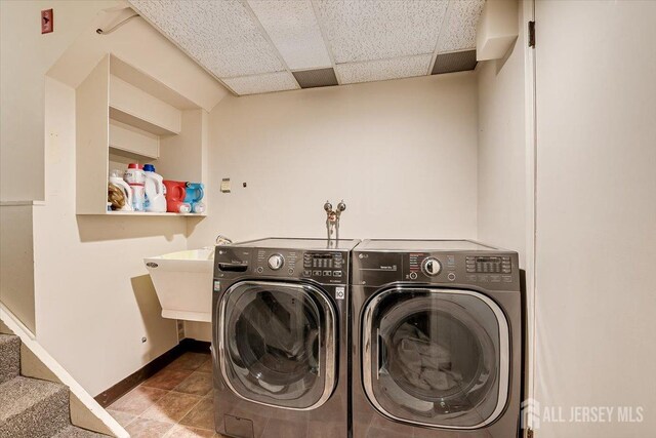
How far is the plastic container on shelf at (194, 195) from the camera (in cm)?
235.9
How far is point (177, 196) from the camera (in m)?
2.191
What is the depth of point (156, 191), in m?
2.021
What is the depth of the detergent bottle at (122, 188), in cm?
179.6
